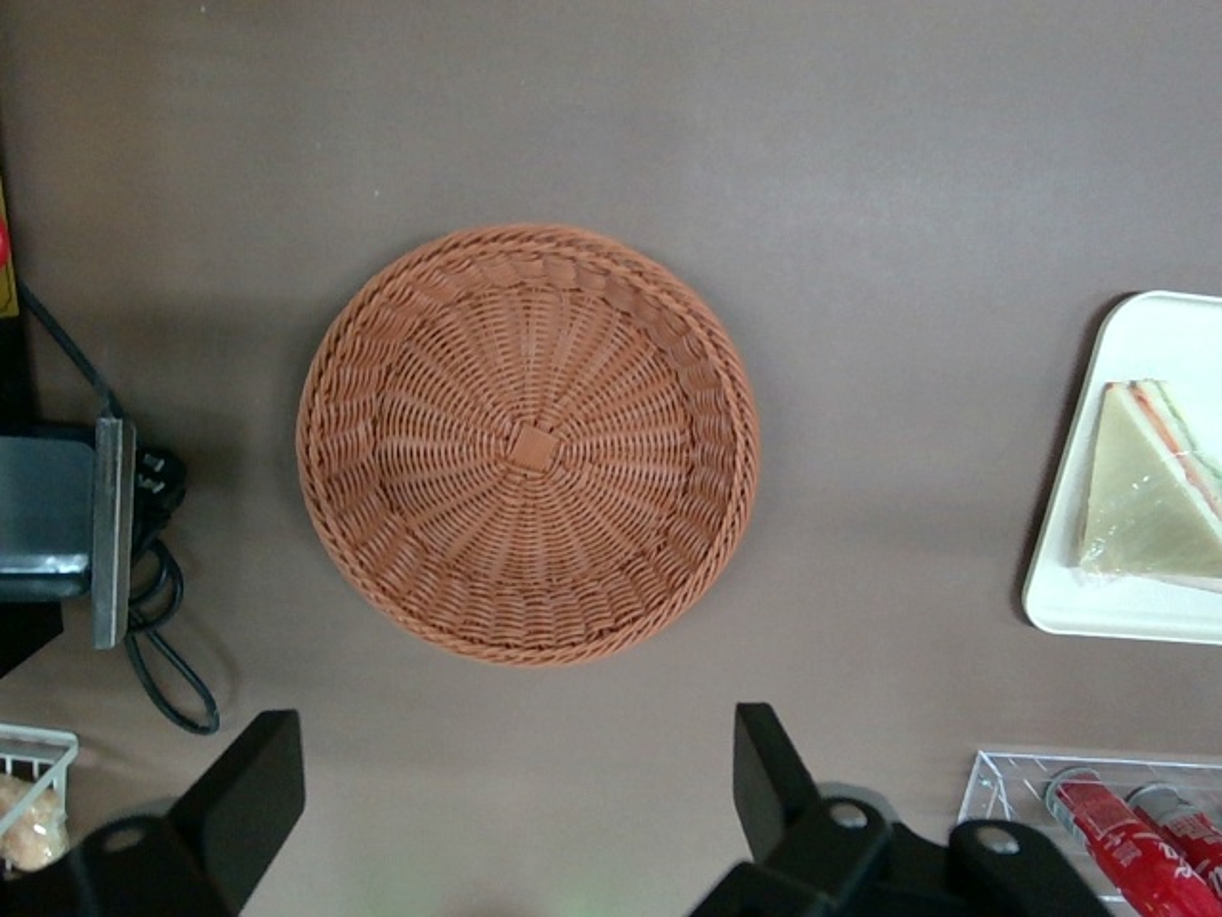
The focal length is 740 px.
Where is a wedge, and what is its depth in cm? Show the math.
Pixel: (1150, 490)
Edges: (1150, 381), (1150, 577)
Apparent size = 577 - 381 = 196 px
Actual size ~ 13.9 cm
Distance = focal length * actual size / apparent size = 740 * 13.9 / 196 = 52.5 cm
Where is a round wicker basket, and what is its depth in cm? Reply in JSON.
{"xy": [527, 442], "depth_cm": 50.7}
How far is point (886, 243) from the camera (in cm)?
49.5
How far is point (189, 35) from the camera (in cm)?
44.1
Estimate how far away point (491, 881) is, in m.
0.642
